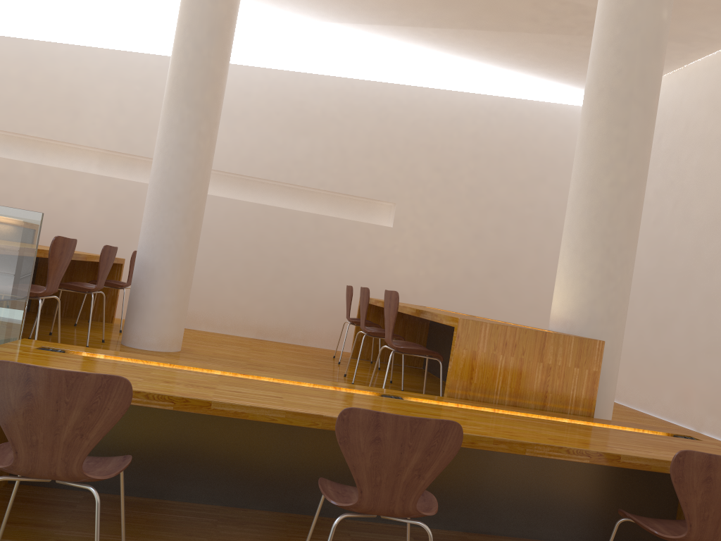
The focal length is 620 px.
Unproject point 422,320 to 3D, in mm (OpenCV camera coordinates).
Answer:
(609, 490, 6170)

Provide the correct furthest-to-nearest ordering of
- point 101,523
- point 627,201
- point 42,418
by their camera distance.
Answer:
point 627,201 → point 101,523 → point 42,418

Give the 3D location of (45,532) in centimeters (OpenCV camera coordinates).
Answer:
(-113, 94, 223)

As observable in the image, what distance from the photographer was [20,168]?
6.11 m

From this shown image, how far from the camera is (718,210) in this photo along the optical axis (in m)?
5.02

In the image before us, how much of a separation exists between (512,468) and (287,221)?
410cm

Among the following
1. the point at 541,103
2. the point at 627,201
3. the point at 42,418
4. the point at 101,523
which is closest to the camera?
the point at 42,418

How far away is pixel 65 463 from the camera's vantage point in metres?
1.73

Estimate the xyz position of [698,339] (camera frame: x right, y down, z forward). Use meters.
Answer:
(2.71, 0.56, 5.00)

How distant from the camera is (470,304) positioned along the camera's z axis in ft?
22.3

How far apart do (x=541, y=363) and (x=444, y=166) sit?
4.03 m

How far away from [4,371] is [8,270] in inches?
45.1

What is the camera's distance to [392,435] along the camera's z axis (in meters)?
1.84

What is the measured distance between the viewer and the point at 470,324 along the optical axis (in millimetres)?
2988

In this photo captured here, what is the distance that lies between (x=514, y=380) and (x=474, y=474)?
0.48 m

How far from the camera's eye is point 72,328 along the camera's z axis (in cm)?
495

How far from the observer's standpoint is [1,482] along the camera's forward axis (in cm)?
255

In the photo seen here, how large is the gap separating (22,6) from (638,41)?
228 inches

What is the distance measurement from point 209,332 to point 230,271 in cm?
66

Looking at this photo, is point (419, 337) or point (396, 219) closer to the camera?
point (419, 337)

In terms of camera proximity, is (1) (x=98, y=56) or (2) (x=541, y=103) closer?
(1) (x=98, y=56)

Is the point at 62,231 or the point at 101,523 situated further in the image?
the point at 62,231

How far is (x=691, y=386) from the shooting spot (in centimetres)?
500
